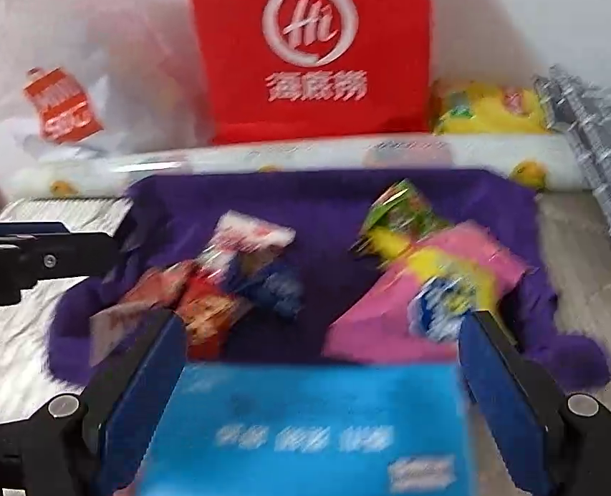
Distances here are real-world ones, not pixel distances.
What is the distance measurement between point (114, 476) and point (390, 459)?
5.57 inches

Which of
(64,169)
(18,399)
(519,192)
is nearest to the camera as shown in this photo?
(18,399)

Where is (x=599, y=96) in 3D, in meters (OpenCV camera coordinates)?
(0.329, -0.161, 0.393)

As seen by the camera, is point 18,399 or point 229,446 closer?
point 229,446

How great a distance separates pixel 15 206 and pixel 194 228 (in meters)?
0.280

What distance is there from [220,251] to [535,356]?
0.239 m

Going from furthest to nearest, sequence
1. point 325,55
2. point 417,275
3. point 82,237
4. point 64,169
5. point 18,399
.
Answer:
point 64,169 → point 325,55 → point 18,399 → point 417,275 → point 82,237

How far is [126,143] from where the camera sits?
0.442m

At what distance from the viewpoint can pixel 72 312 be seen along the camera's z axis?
293 millimetres

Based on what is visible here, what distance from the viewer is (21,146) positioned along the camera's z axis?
461 millimetres

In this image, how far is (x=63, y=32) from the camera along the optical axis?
1.128 feet

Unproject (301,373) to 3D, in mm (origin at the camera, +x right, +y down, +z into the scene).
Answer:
(-2, 65, 220)

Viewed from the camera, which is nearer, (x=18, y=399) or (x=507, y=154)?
(x=18, y=399)

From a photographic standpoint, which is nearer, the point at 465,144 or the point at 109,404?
the point at 109,404

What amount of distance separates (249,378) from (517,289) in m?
0.181

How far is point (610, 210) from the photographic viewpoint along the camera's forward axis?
0.317 meters

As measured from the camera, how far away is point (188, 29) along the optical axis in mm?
496

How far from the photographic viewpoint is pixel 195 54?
1.600 ft

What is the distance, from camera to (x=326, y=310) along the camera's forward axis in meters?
0.316

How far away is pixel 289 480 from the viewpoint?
17.8 cm

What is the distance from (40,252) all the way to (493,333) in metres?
0.158

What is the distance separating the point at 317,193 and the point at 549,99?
0.303 meters

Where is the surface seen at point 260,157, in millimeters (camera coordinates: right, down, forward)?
(-43, -85, 409)
